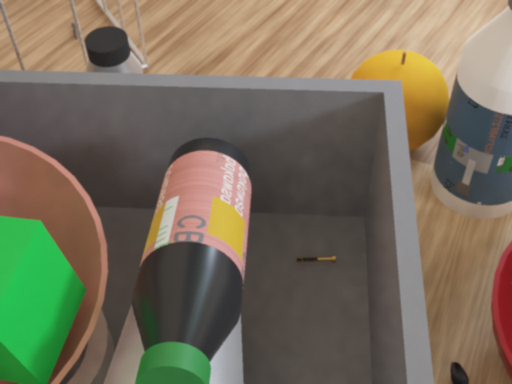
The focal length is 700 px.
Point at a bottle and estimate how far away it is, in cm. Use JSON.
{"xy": [193, 262], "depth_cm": 31.2}
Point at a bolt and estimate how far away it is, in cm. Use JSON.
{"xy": [318, 258], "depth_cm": 47.2}
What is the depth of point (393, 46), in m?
0.633
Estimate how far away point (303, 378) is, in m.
0.420
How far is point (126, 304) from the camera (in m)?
0.456
